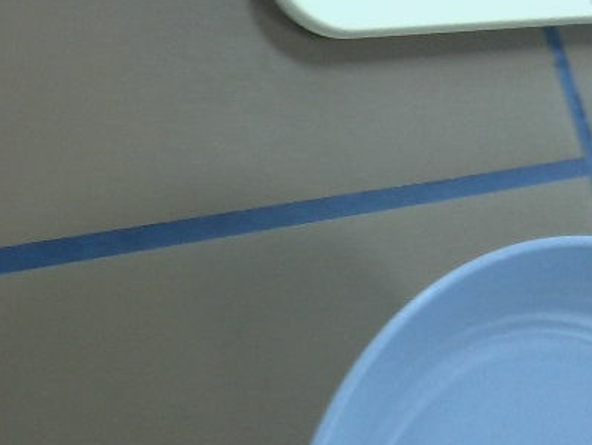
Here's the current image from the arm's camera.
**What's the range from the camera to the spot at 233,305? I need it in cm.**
27.7

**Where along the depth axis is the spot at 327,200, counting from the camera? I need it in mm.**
309

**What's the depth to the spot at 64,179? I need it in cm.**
26.3

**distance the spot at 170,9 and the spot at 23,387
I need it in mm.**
171

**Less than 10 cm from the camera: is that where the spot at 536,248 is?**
No.

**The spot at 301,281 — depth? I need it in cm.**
29.3

